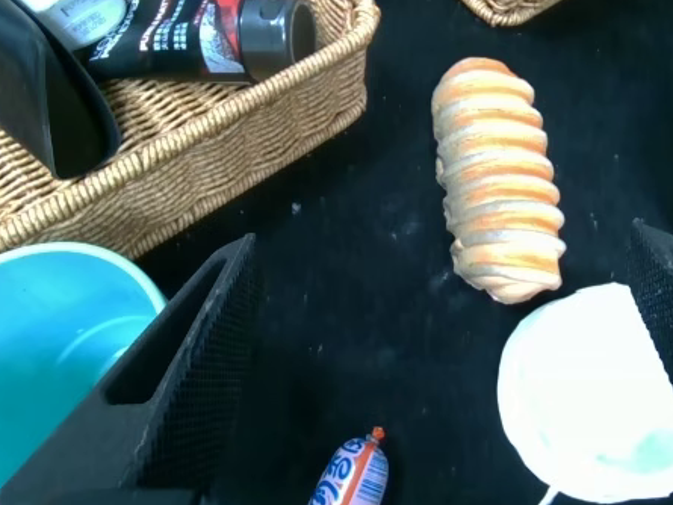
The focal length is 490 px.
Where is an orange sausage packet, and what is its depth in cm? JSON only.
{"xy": [348, 484], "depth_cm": 20.2}
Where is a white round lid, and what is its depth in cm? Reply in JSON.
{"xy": [593, 393], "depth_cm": 24.7}
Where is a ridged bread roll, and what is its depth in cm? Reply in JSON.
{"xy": [499, 173], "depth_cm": 25.0}
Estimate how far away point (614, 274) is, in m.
0.280
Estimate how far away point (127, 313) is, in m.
0.210
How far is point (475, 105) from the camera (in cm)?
26.1
